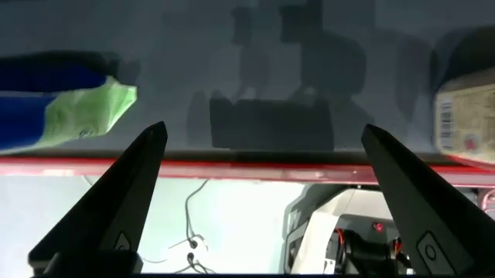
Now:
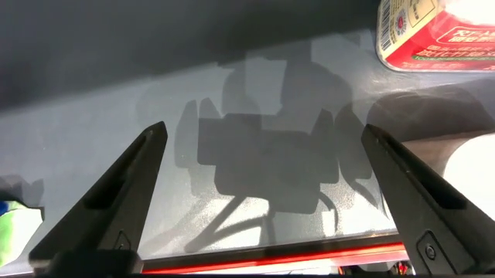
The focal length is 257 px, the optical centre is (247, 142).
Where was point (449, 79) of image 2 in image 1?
out of view
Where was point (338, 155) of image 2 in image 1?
[454, 76]
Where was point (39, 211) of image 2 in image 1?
[132, 91]
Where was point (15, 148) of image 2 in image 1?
[113, 25]
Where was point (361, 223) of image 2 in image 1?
hidden
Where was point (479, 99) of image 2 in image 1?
out of view
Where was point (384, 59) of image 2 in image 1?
out of view
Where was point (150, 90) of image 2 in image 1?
out of view
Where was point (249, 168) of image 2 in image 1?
[358, 77]
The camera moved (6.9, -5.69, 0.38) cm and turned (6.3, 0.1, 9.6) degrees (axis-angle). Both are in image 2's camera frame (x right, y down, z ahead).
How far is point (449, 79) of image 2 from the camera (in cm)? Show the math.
Match in image 1: out of view, so can't triangulate
Estimated depth ≈ 15.8 cm
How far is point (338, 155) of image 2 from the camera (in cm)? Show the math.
Match in image 1: (454, 76)
Lens distortion: small
Corrected for the turn = (454, 76) rotated by (-6.3, -0.1, -9.6) degrees = (436, 73)
Parallax in x = 436 - 338 = 98 px
Pixels from centre = 436 - 247 = 189 px
Depth = (focal length * move right - pixels from centre * move ahead) / parallax = (257 * 6.9 - 189 * 0.38) / 98 = (1773.3 - 71.82) / 98 = 1701.48 / 98 = 17.4 cm
